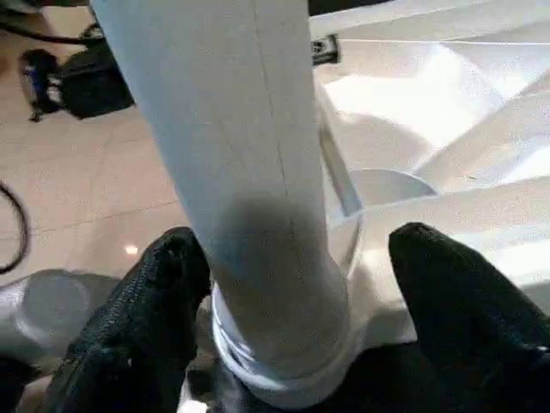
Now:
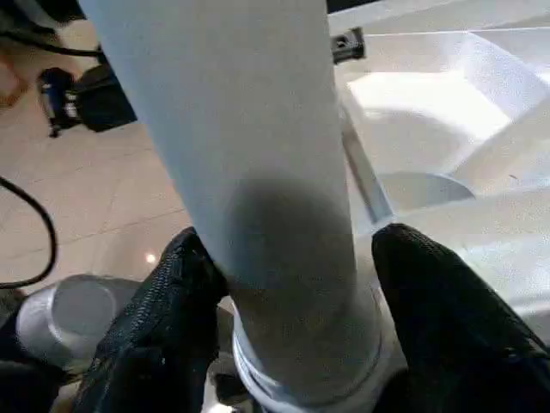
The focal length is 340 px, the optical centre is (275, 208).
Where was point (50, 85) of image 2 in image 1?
[32, 67]
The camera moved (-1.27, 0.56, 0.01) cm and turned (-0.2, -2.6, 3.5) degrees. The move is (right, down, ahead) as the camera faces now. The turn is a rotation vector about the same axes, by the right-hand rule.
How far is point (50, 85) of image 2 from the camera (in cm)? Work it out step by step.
In image 1: (32, 67)
Lens distortion: small
Without the rotation = (32, 67) rotated by (0.2, 2.6, -3.5) degrees = (46, 84)
Shift in x = 46 - 50 = -4 px, too small to triangulate
Estimated depth ~ 86.4 cm
